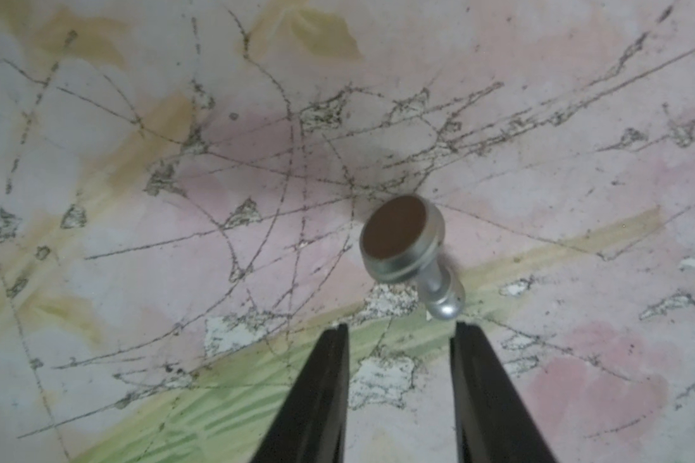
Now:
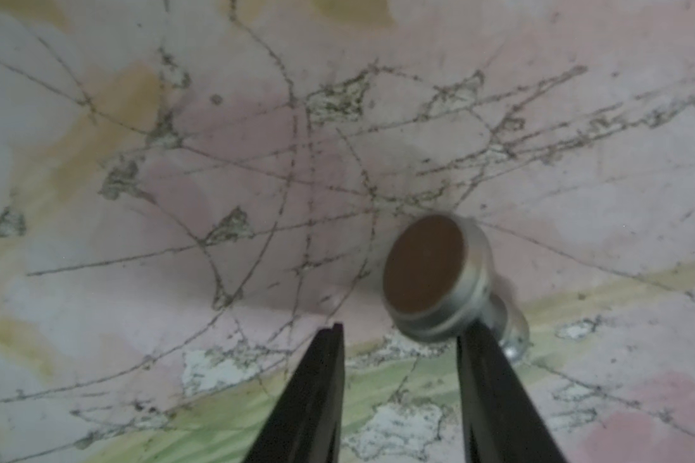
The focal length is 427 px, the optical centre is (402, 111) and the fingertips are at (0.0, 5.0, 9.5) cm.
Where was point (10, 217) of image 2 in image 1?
[74, 212]
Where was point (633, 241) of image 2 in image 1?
[552, 213]
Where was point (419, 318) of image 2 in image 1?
[382, 264]
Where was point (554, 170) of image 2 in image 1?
[486, 160]
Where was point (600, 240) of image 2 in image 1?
[526, 213]
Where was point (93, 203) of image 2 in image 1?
[139, 198]
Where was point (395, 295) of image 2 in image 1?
[369, 255]
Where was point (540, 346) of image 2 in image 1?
[488, 303]
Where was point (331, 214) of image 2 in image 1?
[320, 201]
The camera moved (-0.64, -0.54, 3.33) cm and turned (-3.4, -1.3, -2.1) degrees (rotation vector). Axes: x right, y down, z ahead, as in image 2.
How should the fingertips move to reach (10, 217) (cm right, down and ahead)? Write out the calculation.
Match in image 1: (74, 212)
Lens distortion: small
Corrected for the turn = (74, 212) rotated by (3.4, 1.3, 2.1) degrees = (90, 173)
Shift in x = 90 - 10 = 80 px
Pixels from centre = 90 - 402 = -312 px
Depth = (focal length · move right - pixels from centre · move ahead) / shift = (427 · (-0.64) - (-312) · 3.33) / 80 = (-273.28 - (-1038.96)) / 80 = 765.68 / 80 = 9.6 cm
Right of the camera ≈ -8.8 cm
Down from the camera ≈ 2.2 cm
From the fingertips = (right, down, depth) - fingertips = (-8.8, 2.2, 9.6) - (0.0, 5.0, 9.5) = (-8.8, -2.8, 0.1) cm
Between the fingers? no
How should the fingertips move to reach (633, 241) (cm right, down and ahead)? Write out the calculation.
Match in image 1: (552, 213)
Lens distortion: small
Corrected for the turn = (552, 213) rotated by (3.4, 1.3, 2.1) degrees = (558, 193)
Shift in x = 558 - 633 = -75 px
Pixels from centre = 558 - 402 = 156 px
Depth = (focal length · move right - pixels from centre · move ahead) / shift = (427 · (-0.64) - 156 · 3.33) / (-75) = (-273.28 - 519.48) / (-75) = -792.76 / (-75) = 10.6 cm
Right of the camera ≈ 5.8 cm
Down from the camera ≈ 3.0 cm
From the fingertips = (right, down, depth) - fingertips = (5.8, 3.0, 10.6) - (0.0, 5.0, 9.5) = (5.8, -2.0, 1.1) cm
Between the fingers? no
